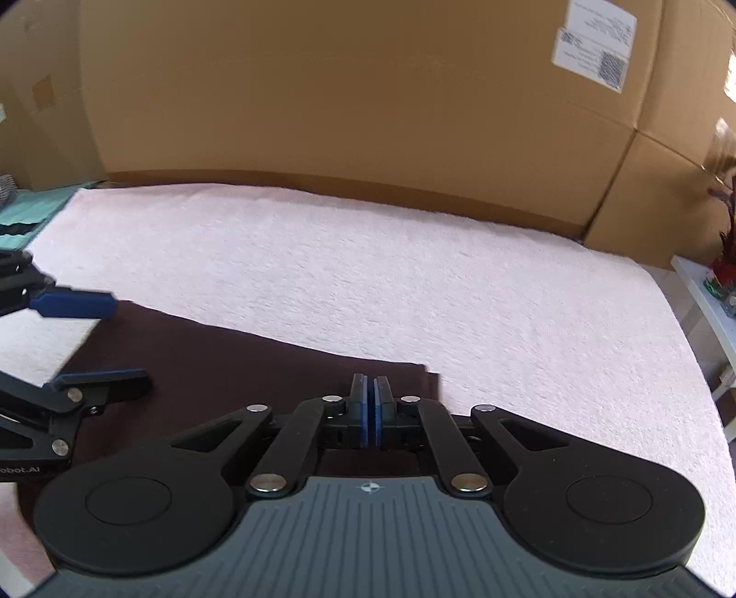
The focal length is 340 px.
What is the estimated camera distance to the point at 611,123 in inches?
7.76

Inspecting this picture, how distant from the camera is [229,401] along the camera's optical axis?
15.3 cm

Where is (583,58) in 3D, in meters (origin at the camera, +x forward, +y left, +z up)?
(0.167, -0.158, 0.186)

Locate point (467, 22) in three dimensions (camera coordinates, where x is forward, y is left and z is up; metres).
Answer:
(0.172, -0.068, 0.201)

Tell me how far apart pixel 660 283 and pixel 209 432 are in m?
0.454

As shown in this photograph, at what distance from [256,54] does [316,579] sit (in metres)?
0.319

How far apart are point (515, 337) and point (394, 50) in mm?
227

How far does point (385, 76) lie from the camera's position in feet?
0.722

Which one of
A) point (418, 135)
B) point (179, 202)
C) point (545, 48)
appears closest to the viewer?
point (545, 48)

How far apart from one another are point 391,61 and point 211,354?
23.7cm

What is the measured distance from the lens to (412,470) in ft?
0.456

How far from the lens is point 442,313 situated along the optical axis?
0.236 m

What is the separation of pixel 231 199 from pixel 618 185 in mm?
384

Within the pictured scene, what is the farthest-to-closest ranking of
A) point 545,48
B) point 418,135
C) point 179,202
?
point 179,202, point 418,135, point 545,48

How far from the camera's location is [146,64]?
0.222 m

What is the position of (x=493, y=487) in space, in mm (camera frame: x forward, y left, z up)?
(58, -24, -36)

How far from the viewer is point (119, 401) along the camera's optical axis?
133mm

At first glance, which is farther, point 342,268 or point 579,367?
point 342,268

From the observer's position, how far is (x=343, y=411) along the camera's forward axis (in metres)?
0.101

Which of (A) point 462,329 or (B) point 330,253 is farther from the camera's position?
(B) point 330,253

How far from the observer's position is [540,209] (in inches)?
11.18

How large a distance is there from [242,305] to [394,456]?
0.149m

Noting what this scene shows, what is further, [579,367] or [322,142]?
[322,142]
